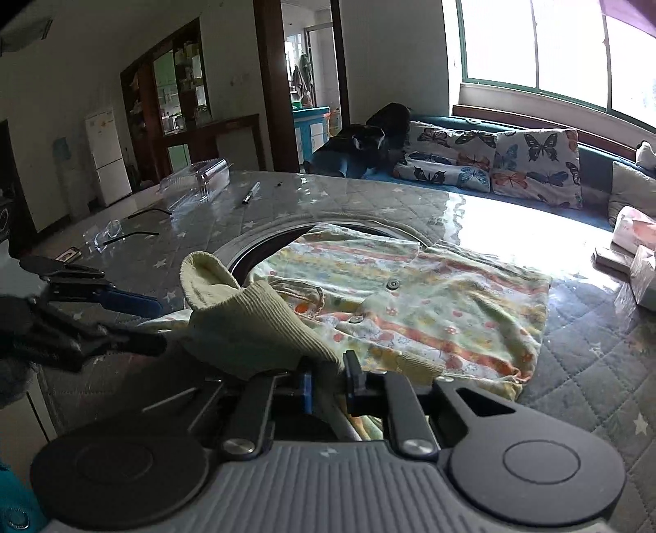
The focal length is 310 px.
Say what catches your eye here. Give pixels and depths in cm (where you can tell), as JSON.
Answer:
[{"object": "bright window", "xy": [554, 45]}, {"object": "clear plastic box", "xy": [201, 181]}, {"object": "garment", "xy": [410, 304], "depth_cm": 29.3}, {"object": "counter", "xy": [369, 197], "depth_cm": 55.3}, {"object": "blue sofa", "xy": [595, 168]}, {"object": "pen", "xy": [250, 193], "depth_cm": 61.7}]

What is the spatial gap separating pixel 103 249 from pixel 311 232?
44.7 cm

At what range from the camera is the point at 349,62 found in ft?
6.11

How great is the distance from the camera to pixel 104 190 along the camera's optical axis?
338.2 centimetres

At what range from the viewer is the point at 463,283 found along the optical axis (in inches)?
12.13

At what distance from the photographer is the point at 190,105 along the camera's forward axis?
9.726ft

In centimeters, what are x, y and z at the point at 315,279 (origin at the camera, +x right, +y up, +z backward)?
(-1.5, 0.6, -35.0)

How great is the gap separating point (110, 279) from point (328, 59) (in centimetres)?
454.5

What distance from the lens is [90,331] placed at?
0.490 feet

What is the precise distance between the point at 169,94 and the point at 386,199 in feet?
15.69

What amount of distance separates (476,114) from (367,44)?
0.95 m

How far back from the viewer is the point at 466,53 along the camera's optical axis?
188.6cm

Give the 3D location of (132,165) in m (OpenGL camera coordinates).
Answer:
(-3.252, 1.971, -3.985)

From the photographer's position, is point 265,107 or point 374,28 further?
point 265,107

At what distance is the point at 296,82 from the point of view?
11.312 ft

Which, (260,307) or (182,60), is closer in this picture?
(260,307)

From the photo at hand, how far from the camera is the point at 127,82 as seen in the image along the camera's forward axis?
3.25 metres

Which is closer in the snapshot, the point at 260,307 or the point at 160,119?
the point at 260,307
